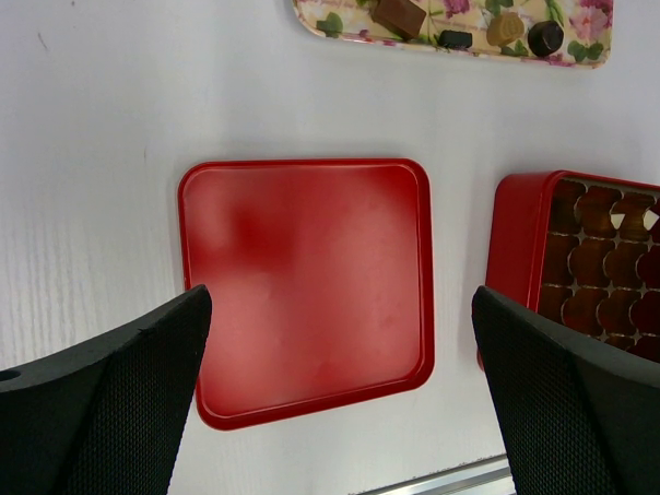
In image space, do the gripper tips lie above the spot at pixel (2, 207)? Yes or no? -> no
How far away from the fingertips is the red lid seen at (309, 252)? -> 17.0 cm
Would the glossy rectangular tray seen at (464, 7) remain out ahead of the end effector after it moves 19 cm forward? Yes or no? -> yes
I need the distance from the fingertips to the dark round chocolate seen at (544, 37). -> 33.0 cm
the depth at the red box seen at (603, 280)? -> 36.7 cm
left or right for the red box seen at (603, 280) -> right
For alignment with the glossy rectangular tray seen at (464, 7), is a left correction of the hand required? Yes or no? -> no
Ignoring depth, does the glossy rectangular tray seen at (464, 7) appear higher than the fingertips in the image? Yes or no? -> yes
